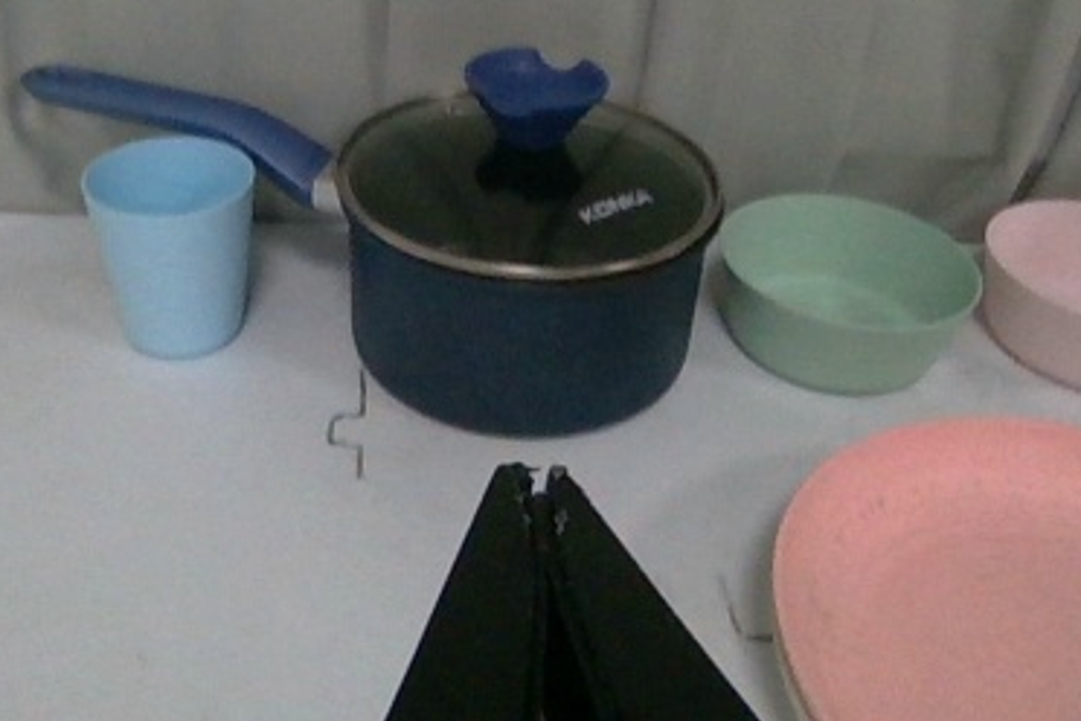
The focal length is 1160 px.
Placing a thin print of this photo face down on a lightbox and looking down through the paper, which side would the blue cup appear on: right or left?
right
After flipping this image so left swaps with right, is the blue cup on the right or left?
right
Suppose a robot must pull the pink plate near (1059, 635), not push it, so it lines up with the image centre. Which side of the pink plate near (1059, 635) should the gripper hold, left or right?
left
